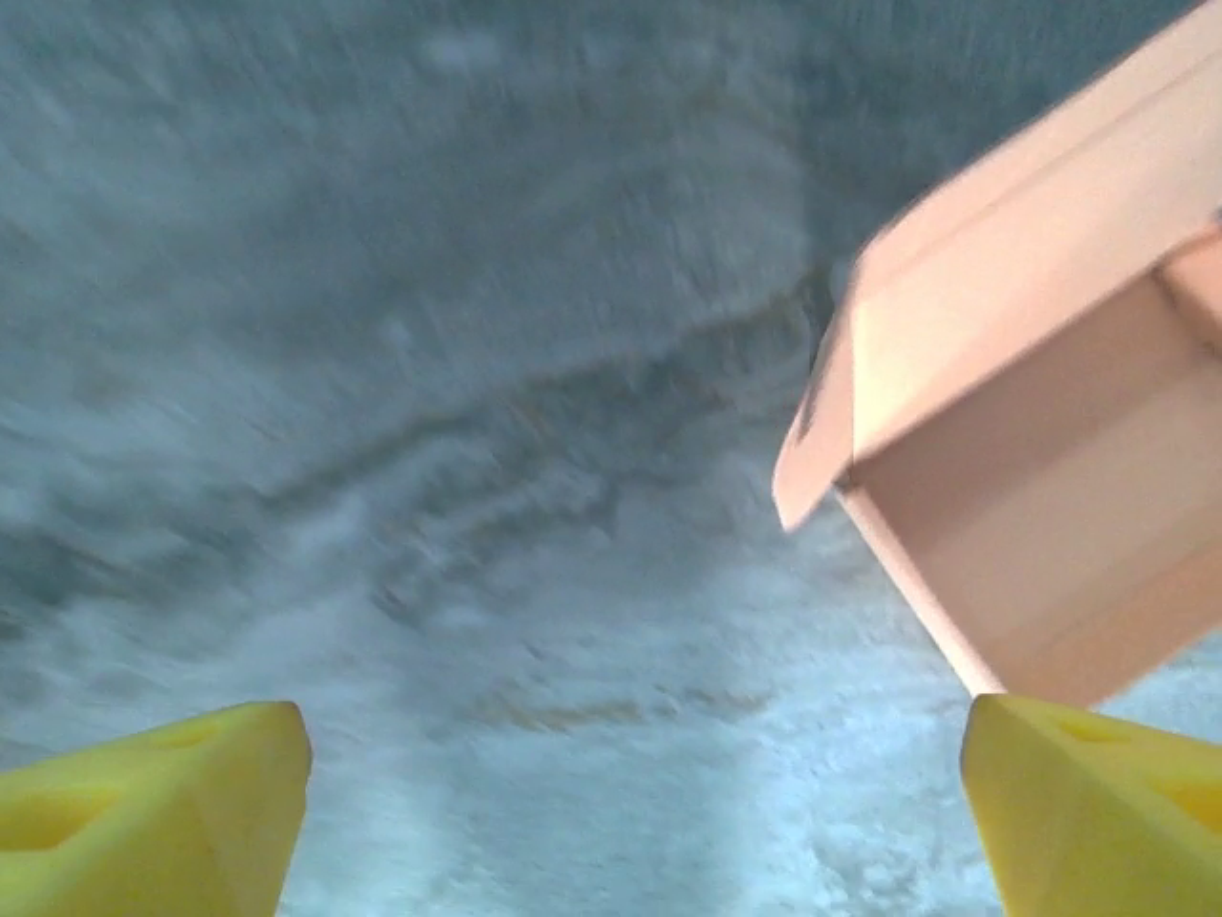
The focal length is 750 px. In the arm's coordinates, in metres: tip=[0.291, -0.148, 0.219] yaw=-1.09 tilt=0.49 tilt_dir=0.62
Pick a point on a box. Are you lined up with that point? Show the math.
Box: at (1041, 440)
Where the gripper would land: (670, 571)
Gap right in the picture ≈ 0.140 m
Gap up in the picture ≈ 0.051 m
Picture right, in the arm's axes = (cos(yaw), sin(yaw)) = (cos(-1.09), sin(-1.09)) = (0.462, -0.887)
Picture up, in the arm's axes = (-sin(yaw), cos(yaw)) = (0.887, 0.462)
Move = gap right × picture right + gap up × picture up = 0.140 × (0.462, -0.887) + 0.051 × (0.887, 0.462) = (0.110, -0.101) m
Goal = tip + move = (0.291, -0.148) + (0.110, -0.101) = (0.401, -0.249) m
Distance to move = √(0.110² + (-0.101)²) = 0.149 m
Lined up (within 0.02 m)? 0.149 ≥ 0.02, so no
